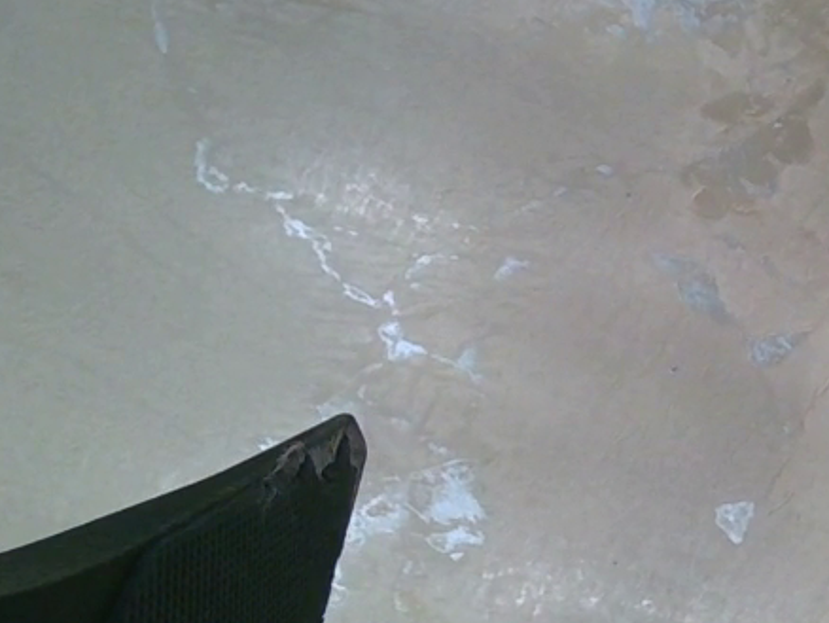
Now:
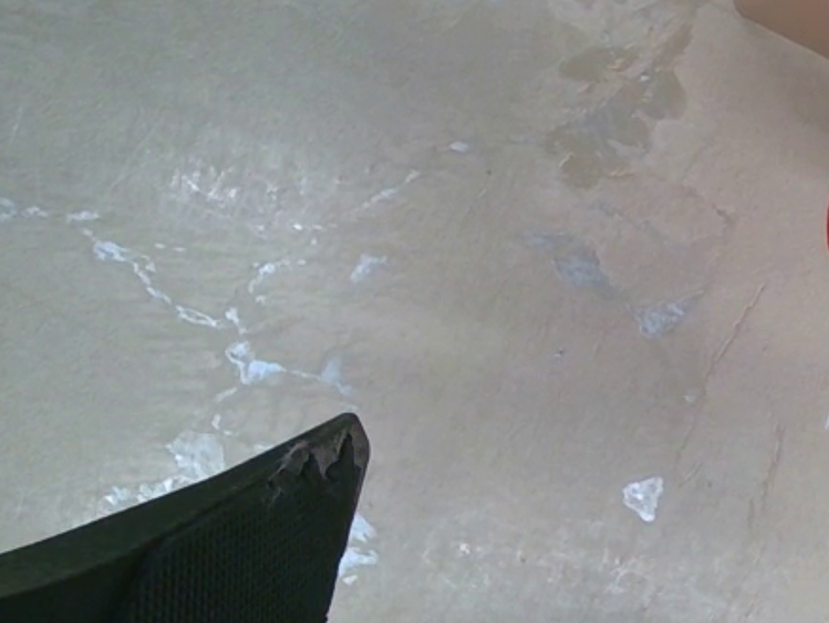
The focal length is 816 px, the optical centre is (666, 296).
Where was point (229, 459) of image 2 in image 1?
[368, 427]
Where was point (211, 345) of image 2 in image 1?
[367, 322]
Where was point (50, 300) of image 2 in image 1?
[242, 264]
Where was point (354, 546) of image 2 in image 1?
[464, 526]
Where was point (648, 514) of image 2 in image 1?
[736, 536]
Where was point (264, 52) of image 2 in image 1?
[448, 69]
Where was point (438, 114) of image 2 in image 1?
[589, 139]
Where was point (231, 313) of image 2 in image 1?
[388, 295]
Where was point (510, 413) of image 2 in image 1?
[620, 420]
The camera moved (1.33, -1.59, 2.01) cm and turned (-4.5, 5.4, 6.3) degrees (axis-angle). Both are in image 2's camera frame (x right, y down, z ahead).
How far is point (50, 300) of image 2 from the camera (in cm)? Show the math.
Match in image 1: (242, 264)
Lens distortion: too large to triangulate
Depth by eye ≈ 24.6 cm
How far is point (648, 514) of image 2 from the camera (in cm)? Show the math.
Match in image 1: (736, 536)
Lens distortion: small
Without the rotation = (736, 536) rotated by (4.5, -5.4, -6.3) degrees = (680, 462)
Disparity in y = 462 - 514 = -52 px
Pixels from centre = 462 - 296 = 166 px
Depth = (focal length * move down - pixels from centre * move ahead) / disparity = (816 * (-1.59) - 166 * 2.01) / (-52) = (-1297.44 - 333.66) / (-52) = -1631.1 / (-52) = 31.4 cm
